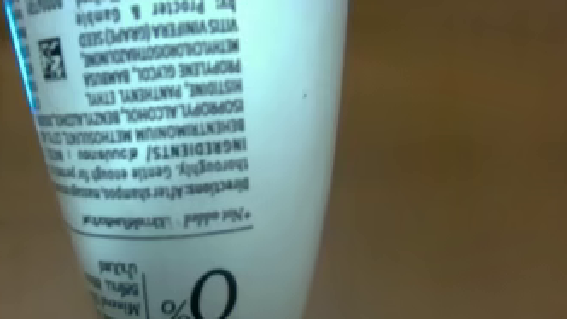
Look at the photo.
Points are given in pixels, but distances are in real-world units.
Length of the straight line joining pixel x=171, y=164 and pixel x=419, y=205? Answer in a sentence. As the crow flies, pixel x=171, y=164 to pixel x=419, y=205 is 39.1 centimetres.
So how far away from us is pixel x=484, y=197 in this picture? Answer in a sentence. Relative to the camera, pixel x=484, y=197 sits at a depth of 44.3 centimetres.
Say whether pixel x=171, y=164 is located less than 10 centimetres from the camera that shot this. Yes
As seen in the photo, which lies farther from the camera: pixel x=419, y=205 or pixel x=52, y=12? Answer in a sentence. Of pixel x=419, y=205 and pixel x=52, y=12, the one farther from the camera is pixel x=419, y=205.
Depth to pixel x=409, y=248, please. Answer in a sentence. From the viewpoint of this photo, pixel x=409, y=248 is 41.1 centimetres away.
